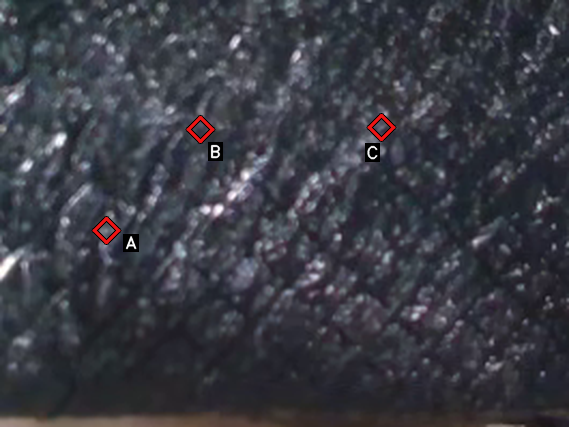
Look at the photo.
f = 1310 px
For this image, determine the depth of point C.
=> about 22.4 cm
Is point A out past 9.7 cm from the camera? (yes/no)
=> yes
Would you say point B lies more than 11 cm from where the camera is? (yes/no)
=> yes
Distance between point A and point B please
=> about 2.3 cm
